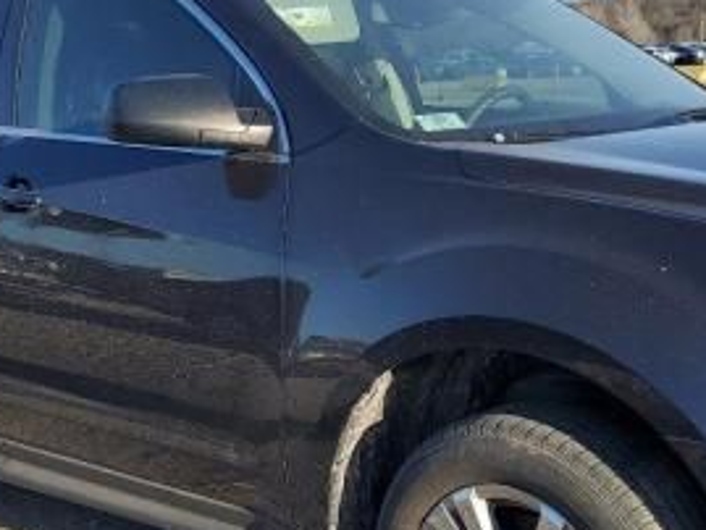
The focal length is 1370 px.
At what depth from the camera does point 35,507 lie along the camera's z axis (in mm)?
5024

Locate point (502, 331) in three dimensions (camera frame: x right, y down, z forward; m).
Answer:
(0.31, 0.14, 2.83)

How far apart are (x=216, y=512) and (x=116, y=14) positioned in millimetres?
1411

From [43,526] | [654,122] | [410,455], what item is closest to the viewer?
[410,455]

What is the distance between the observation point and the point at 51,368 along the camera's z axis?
12.7 ft

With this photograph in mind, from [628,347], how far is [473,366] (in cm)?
54

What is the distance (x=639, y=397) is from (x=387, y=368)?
2.11 ft

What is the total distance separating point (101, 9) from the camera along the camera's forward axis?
3.96 m

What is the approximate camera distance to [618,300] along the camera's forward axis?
8.76ft

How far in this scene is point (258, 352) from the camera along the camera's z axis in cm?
329

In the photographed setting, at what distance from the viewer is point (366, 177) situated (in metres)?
3.15

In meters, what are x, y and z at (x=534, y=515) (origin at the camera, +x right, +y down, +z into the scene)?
(0.39, 0.54, 2.91)

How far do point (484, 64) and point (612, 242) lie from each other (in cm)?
120

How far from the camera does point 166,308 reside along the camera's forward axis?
348cm

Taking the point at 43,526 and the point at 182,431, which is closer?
the point at 182,431

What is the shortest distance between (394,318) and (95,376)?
1.06 m

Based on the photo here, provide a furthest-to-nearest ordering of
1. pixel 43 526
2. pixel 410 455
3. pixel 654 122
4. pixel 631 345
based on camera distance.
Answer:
pixel 43 526
pixel 654 122
pixel 410 455
pixel 631 345

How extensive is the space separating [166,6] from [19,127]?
1.98ft

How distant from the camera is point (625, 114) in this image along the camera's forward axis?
3.72m

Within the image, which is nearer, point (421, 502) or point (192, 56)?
point (421, 502)

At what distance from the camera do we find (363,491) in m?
3.22

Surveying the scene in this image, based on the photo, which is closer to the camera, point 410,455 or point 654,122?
point 410,455

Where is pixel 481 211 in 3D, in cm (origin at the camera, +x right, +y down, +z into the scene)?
(28, -11, 294)
